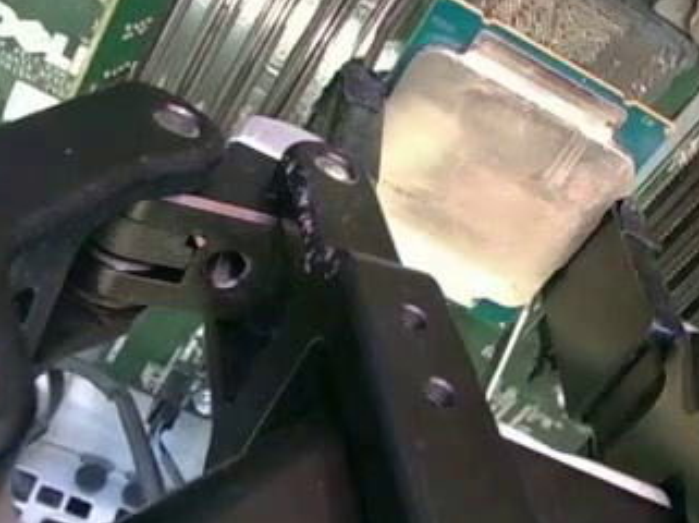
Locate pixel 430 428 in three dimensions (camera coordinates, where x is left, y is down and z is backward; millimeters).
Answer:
(-7, 14, -74)

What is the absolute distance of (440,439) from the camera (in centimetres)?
7.3

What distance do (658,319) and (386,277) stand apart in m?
0.05

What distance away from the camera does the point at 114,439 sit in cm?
29.9

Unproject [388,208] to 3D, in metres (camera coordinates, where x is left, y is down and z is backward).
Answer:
(-0.007, -0.009, -0.148)

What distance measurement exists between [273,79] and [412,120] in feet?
0.22

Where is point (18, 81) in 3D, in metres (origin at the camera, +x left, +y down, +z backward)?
(0.076, -0.042, -0.205)

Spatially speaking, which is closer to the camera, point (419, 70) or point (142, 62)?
point (419, 70)

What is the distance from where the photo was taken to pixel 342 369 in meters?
0.08

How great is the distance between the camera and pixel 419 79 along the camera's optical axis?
13.3 cm

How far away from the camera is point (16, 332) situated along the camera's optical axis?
0.07 meters

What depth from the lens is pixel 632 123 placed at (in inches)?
5.45

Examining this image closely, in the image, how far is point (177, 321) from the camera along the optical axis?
0.808ft

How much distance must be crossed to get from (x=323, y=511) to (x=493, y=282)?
0.09 meters

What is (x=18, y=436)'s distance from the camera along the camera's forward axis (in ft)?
0.21

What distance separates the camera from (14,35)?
19.9 centimetres

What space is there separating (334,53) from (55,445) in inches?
7.13

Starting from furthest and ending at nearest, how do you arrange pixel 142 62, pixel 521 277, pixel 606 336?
pixel 142 62
pixel 521 277
pixel 606 336

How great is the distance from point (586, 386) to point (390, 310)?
0.187 ft

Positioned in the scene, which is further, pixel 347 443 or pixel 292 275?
pixel 292 275

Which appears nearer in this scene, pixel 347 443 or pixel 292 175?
pixel 347 443

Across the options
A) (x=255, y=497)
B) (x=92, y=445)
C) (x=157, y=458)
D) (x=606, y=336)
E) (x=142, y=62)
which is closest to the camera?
(x=255, y=497)

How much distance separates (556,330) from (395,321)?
69 mm
